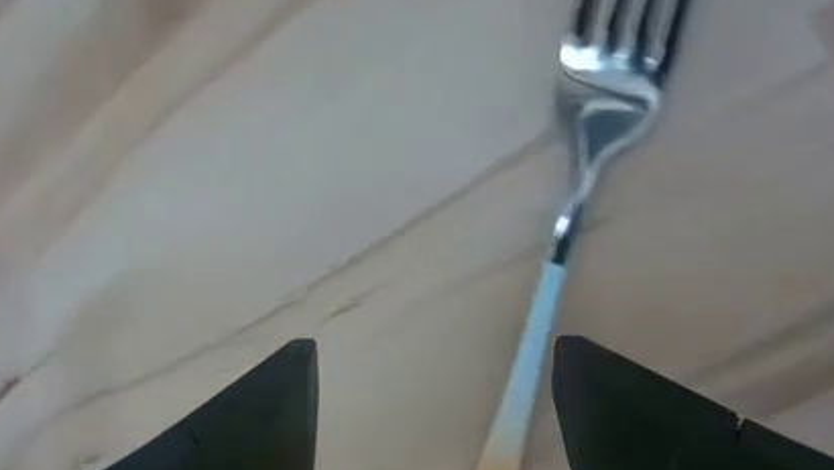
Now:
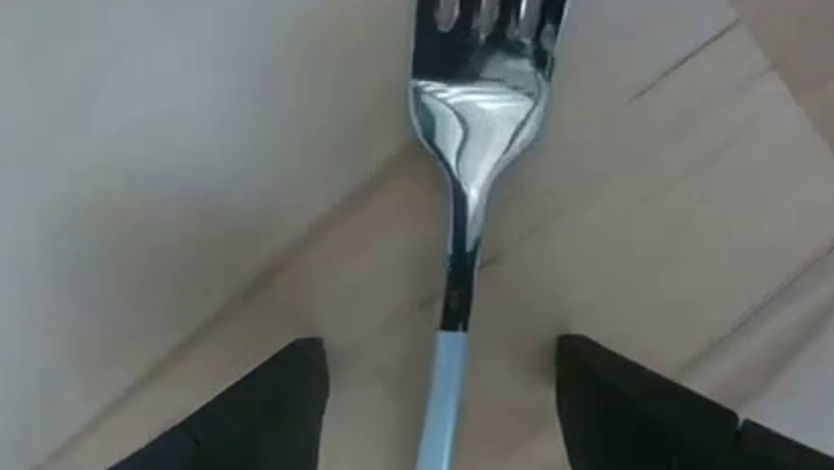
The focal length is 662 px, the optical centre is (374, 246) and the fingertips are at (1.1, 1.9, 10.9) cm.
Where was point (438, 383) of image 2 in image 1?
[537, 306]
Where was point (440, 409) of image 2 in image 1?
[535, 326]
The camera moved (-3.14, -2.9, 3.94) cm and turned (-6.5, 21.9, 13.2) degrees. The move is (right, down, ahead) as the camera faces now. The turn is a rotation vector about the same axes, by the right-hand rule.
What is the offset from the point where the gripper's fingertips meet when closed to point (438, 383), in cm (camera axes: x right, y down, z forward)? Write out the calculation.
Match in image 1: (537, 306)
Lens distortion: small
Corrected for the turn = (537, 306) rotated by (6.5, -21.9, -13.2) degrees = (283, 221)
Parallax in y = 221 − 383 = -162 px
Pixels from centre = 221 − 246 = -25 px
Depth = (focal length × move down − pixels from centre × move ahead) / parallax = (662 × (-2.9) − (-25) × 3.94) / (-162) = (-1919.8 − (-98.5)) / (-162) = -1821.3 / (-162) = 11.2 cm
Right of the camera = (x − centre x) × depth / focal length = (438 − 374) × 11.2 / 662 = 1.1 cm
Down from the camera = (y − centre y) × depth / focal length = (383 − 246) × 11.2 / 662 = 2.3 cm
Offset = (right, down, depth) − fingertips = (1.1, 2.3, 11.2) − (1.1, 1.9, 10.9) = (0.0, 0.4, 0.3) cm
Is that point where the fingertips would close? yes
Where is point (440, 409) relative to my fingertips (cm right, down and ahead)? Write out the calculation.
Match in image 1: (535, 326)
Lens distortion: small
Corrected for the turn = (535, 326) rotated by (6.5, -21.9, -13.2) degrees = (285, 240)
Parallax in y = 240 − 409 = -169 px
Pixels from centre = 240 − 246 = -6 px
Depth = (focal length × move down − pixels from centre × move ahead) / parallax = (662 × (-2.9) − (-6) × 3.94) / (-169) = (-1919.8 − (-23.64)) / (-169) = -1896.16 / (-169) = 11.2 cm
Right of the camera = (x − centre x) × depth / focal length = (440 − 374) × 11.2 / 662 = 1.1 cm
Down from the camera = (y − centre y) × depth / focal length = (409 − 246) × 11.2 / 662 = 2.8 cm
Offset = (right, down, depth) − fingertips = (1.1, 2.8, 11.2) − (1.1, 1.9, 10.9) = (0.0, 0.9, 0.3) cm
Is that point where the fingertips would close? yes
